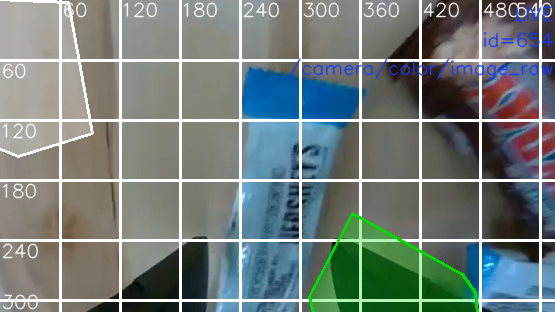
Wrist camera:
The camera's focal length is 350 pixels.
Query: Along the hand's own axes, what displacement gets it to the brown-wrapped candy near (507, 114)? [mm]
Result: right by 61mm, up by 43mm, back by 2mm
